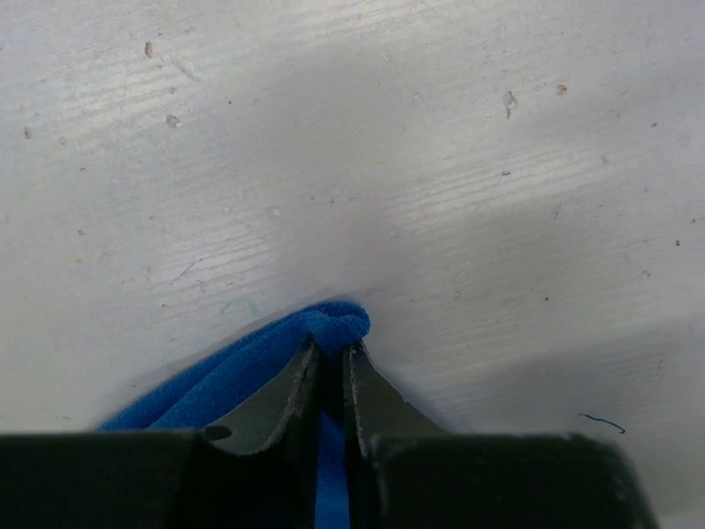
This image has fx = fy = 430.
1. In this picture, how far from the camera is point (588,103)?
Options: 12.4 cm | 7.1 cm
12.4 cm
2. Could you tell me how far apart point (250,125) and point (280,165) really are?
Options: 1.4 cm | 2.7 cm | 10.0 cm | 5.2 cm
1.4 cm
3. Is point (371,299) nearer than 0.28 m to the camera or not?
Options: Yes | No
Yes
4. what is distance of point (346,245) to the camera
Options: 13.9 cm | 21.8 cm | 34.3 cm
13.9 cm
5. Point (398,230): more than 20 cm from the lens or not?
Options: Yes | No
No
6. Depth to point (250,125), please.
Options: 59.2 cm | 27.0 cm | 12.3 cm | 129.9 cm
12.3 cm
